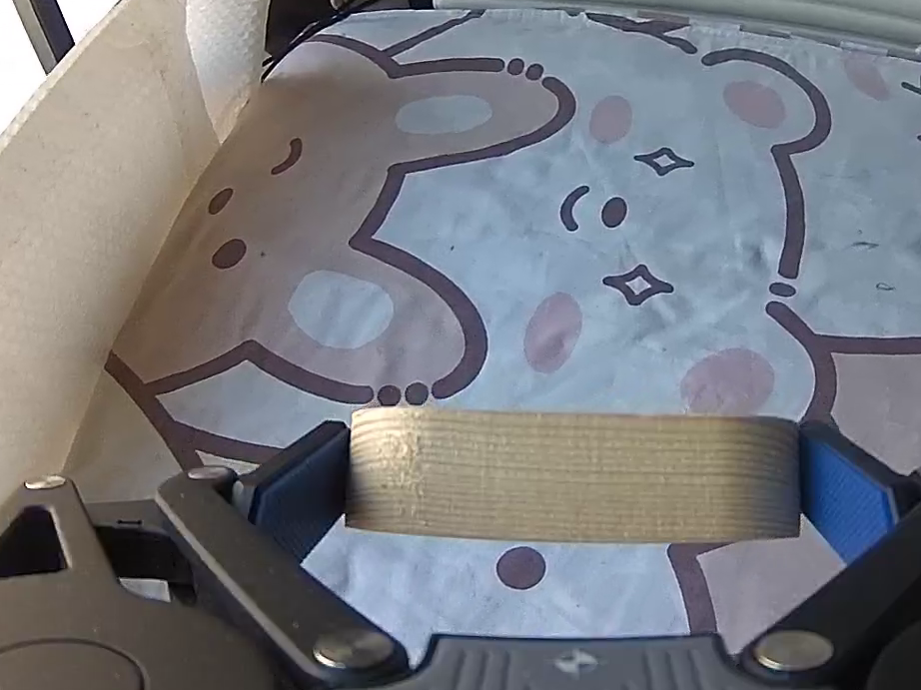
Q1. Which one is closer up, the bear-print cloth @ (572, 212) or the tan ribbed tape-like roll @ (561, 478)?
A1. The tan ribbed tape-like roll is in front.

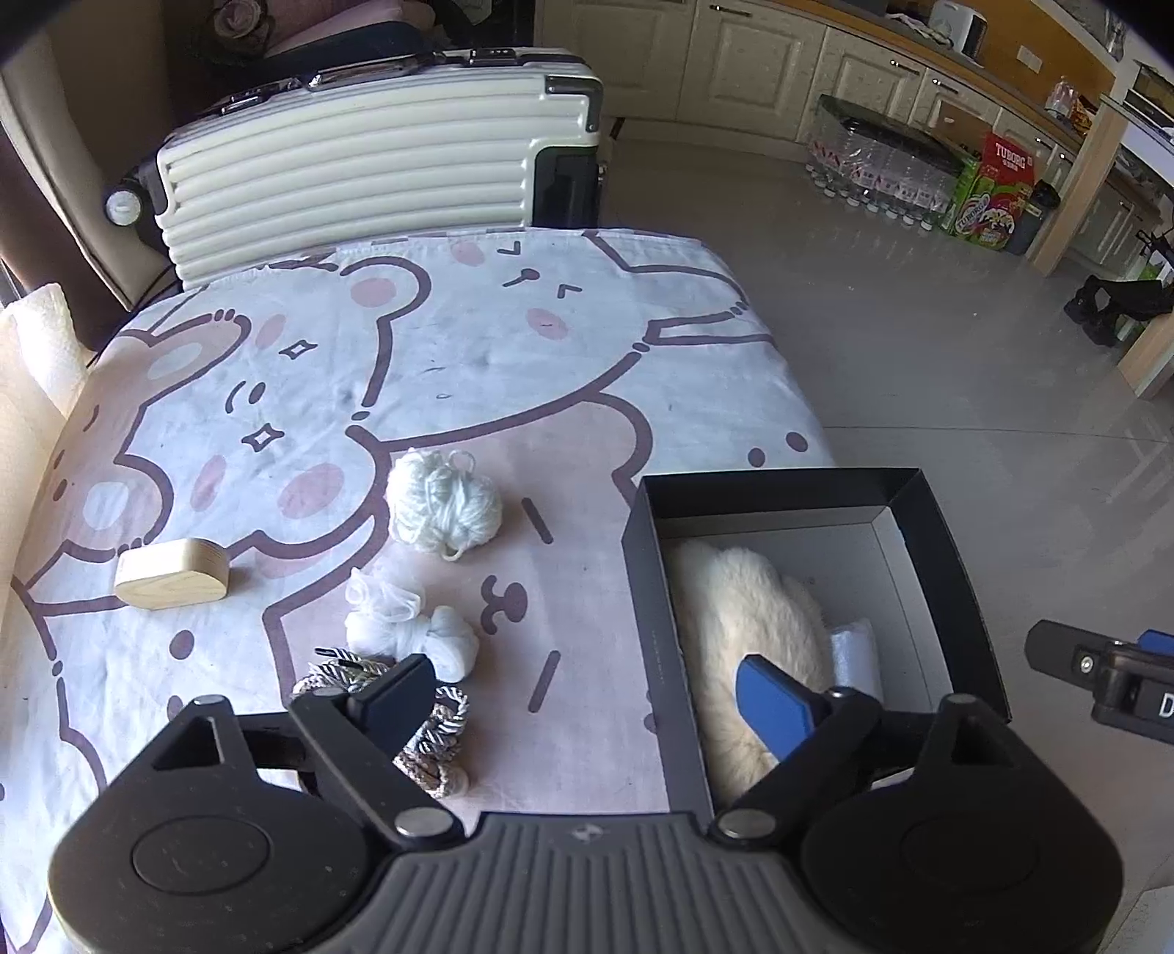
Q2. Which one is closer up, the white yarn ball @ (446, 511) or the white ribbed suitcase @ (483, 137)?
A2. The white yarn ball is in front.

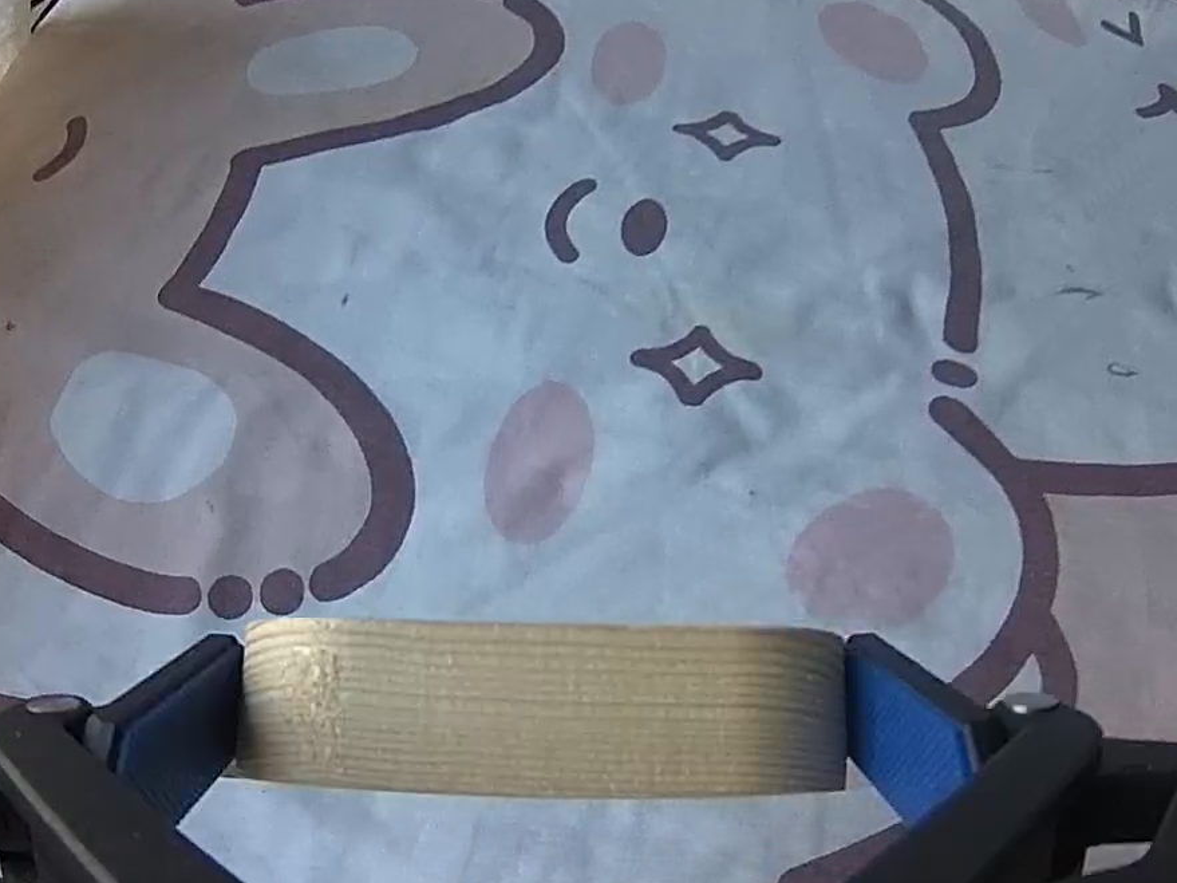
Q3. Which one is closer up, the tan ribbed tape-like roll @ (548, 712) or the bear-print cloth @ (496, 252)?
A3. The tan ribbed tape-like roll is in front.

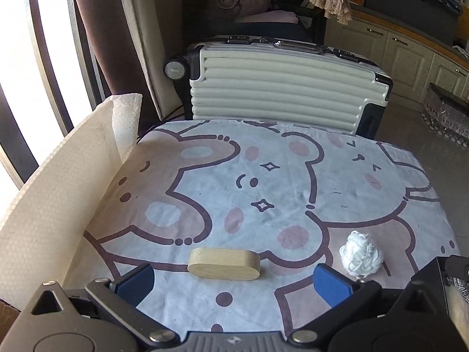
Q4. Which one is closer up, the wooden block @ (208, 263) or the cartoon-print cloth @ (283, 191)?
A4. The wooden block is in front.

